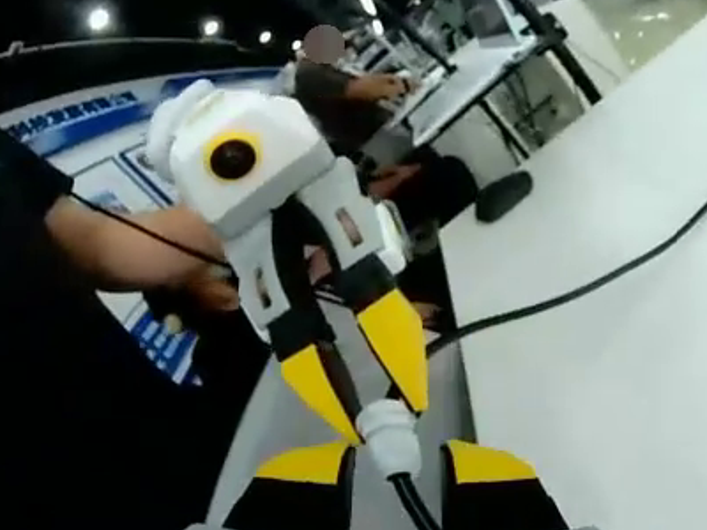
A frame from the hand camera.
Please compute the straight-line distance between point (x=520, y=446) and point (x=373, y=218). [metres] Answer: 0.202m
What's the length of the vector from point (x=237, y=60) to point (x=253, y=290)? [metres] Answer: 3.455m
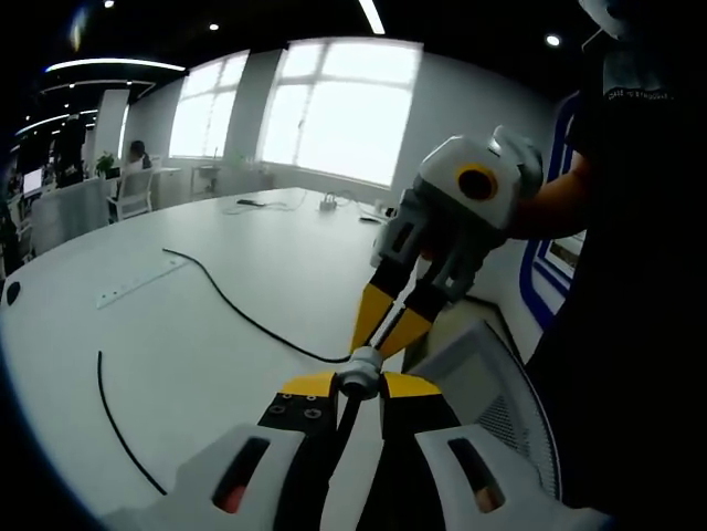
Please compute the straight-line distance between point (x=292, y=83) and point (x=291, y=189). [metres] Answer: 1.773m
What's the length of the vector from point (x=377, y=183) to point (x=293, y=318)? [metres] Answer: 2.305m
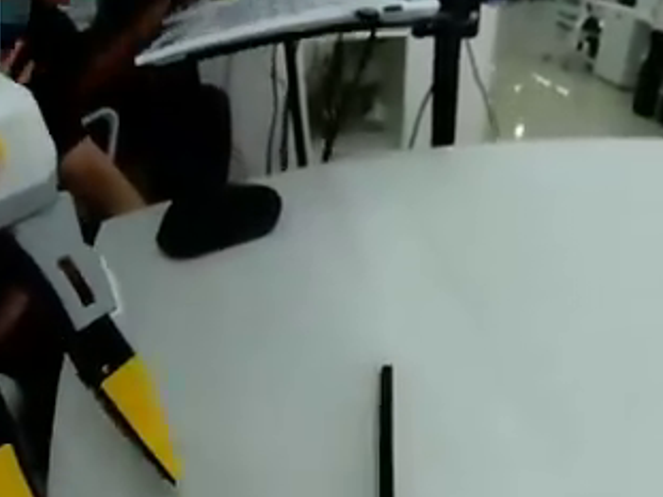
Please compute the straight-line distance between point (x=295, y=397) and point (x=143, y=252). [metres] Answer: 0.200m
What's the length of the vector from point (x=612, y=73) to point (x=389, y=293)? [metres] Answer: 3.958m
